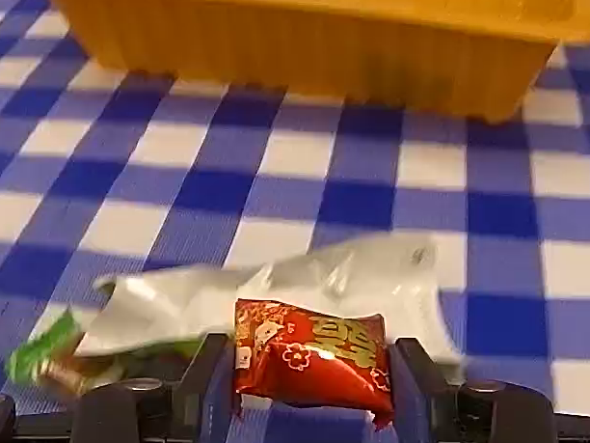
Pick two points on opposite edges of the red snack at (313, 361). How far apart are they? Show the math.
True size ≈ 1.9 cm
Edges: (307, 405), (320, 314)
Apparent size = √((320 − 307)² + (405 − 314)²) = 92 px
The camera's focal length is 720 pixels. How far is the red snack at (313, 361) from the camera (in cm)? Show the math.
Distance = focal length × true size ÷ apparent size = 720 × 1.9 ÷ 92 = 14.9 cm
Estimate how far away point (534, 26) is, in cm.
26.0
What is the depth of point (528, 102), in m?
0.328
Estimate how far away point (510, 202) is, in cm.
27.4
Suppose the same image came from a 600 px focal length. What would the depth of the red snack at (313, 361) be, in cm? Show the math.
Distance = focal length × true size ÷ apparent size = 600 × 1.9 ÷ 92 = 12.4 cm
